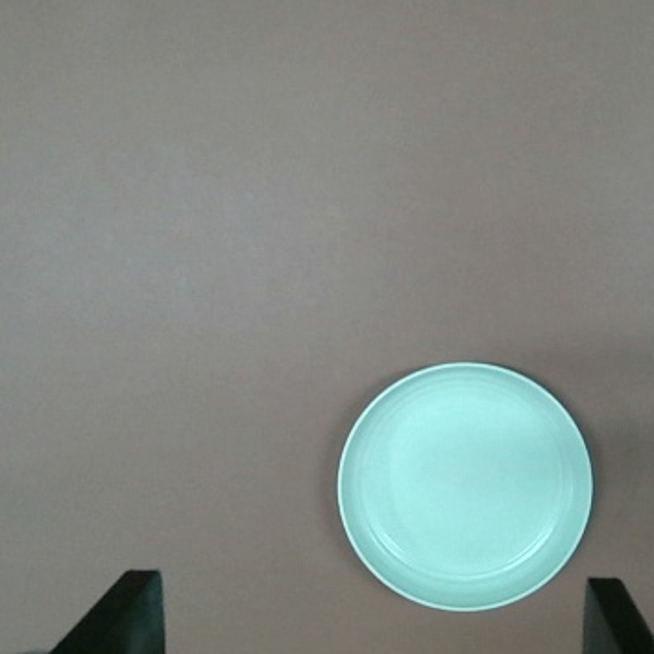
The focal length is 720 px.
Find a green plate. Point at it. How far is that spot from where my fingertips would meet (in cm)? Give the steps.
Where the fingertips would meet: at (374, 612), depth ≈ 16.4 cm
Green plate: at (464, 486), depth ≈ 58.3 cm
Ahead = object depth - fingertip depth = 58.3 - 16.4 = 41.9 cm
Right of the fingertips ≈ 4.7 cm
Down from the fingertips ≈ 5.6 cm
Distance = √(ahead² + right² + down²) = √(41.9² + 4.7² + 5.6²) = 42.5 cm
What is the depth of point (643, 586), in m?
0.59
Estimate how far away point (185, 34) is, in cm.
56.3
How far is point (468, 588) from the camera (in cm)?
58.1
